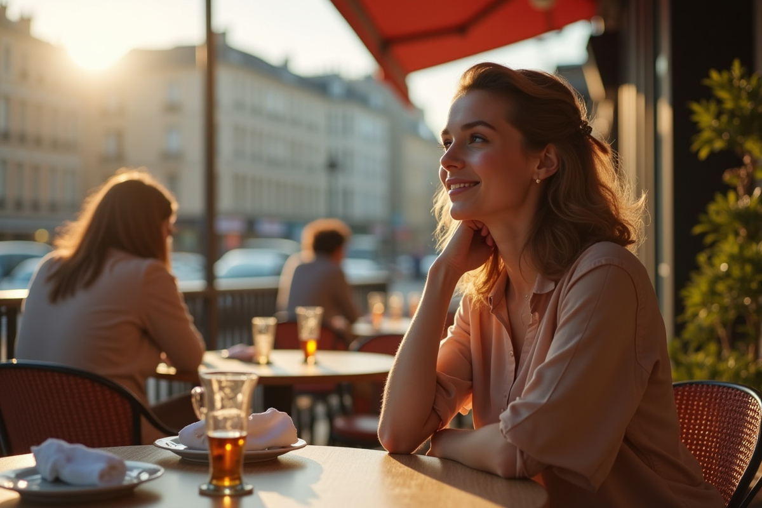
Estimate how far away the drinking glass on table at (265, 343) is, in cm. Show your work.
Edges: (264, 316), (264, 364)
Physical span ≈ 17.5 cm
Span in the image = 364 - 316 = 48 px
Focal length ≈ 860 px
Depth = focal length · physical span / span in the image = 860 · 17.5 / 48 = 313.5 cm
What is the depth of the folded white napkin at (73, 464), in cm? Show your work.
Edges: (34, 457), (126, 470)
Physical span ≈ 13.5 cm
Span in the image = √((126 - 34)² + (470 - 457)²) = 93 px
Depth = focal length · physical span / span in the image = 860 · 13.5 / 93 = 124.8 cm
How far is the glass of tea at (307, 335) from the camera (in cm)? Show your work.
Edges: (309, 306), (309, 365)
Physical span ≈ 22.3 cm
Span in the image = 365 - 306 = 59 px
Depth = focal length · physical span / span in the image = 860 · 22.3 / 59 = 325.1 cm
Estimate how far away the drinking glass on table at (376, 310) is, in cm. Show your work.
Edges: (377, 291), (376, 329)
Physical span ≈ 25.7 cm
Span in the image = √((377 - 376)² + (329 - 291)²) = 38 px
Depth = focal length · physical span / span in the image = 860 · 25.7 / 38 = 581.6 cm
